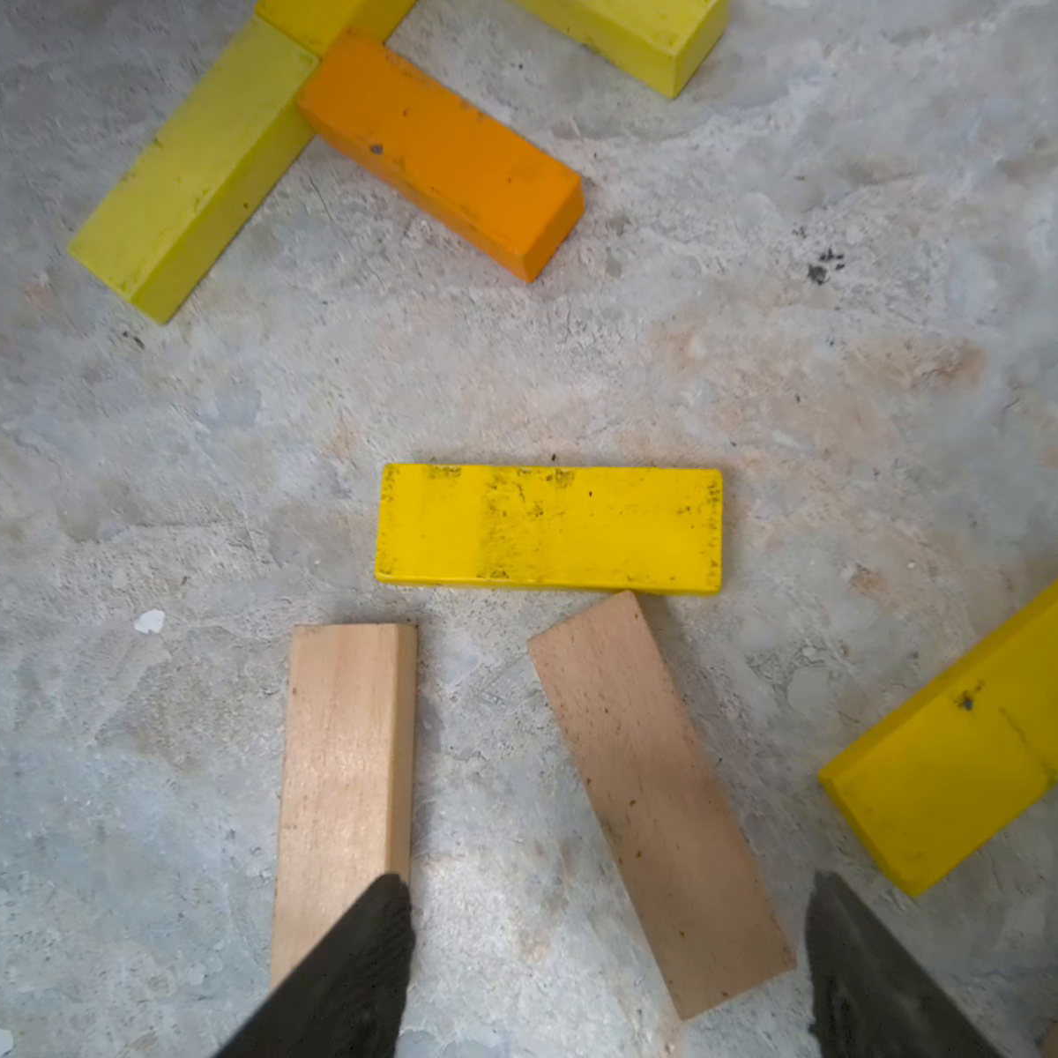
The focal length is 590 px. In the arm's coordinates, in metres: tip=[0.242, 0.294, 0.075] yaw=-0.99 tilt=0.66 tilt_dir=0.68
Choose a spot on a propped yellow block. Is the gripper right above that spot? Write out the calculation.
Propped yellow block: at (162, 226)
Where the gripper would land: (617, 829)
Gap right in the picture ≈ -0.136 m
Gap up in the picture ≈ 0.157 m
Picture right, in the arm's axes = (cos(yaw), sin(yaw)) = (cos(-0.99), sin(-0.99)) = (0.549, -0.836)
Picture up, in the arm's axes = (-sin(yaw), cos(yaw)) = (0.836, 0.549)
Move = gap right × picture right + gap up × picture up = -0.136 × (0.549, -0.836) + 0.157 × (0.836, 0.549) = (0.057, 0.200) m
Goal = tip + move = (0.242, 0.294) + (0.057, 0.200) = (0.299, 0.494) m
Distance to move = √(0.057² + 0.200²) = 0.208 m
Lined up (within 0.02 m)? 0.208 ≥ 0.02, so no
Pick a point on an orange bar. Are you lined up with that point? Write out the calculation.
Orange bar: at (480, 178)
Where the gripper would land: (617, 829)
Gap right in the picture ≈ -0.038 m
Gap up in the picture ≈ 0.164 m
Picture right, in the arm's axes = (cos(yaw), sin(yaw)) = (cos(-0.99), sin(-0.99)) = (0.549, -0.836)
Picture up, in the arm's axes = (-sin(yaw), cos(yaw)) = (0.836, 0.549)
Move = gap right × picture right + gap up × picture up = -0.038 × (0.549, -0.836) + 0.164 × (0.836, 0.549) = (0.116, 0.122) m
Goal = tip + move = (0.242, 0.294) + (0.116, 0.122) = (0.358, 0.416) m
Distance to move = √(0.116² + 0.122²) = 0.168 m
Lined up (within 0.02 m)? 0.168 ≥ 0.02, so no
